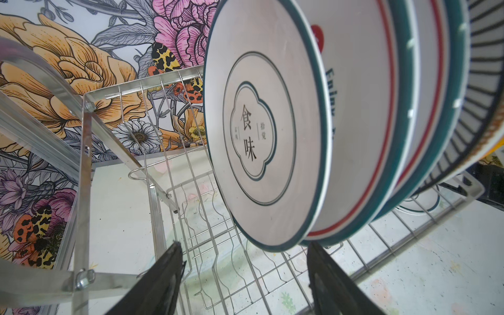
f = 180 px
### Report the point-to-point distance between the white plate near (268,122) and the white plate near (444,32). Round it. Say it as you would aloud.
nine centimetres

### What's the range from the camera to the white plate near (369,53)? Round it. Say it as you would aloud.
seven centimetres

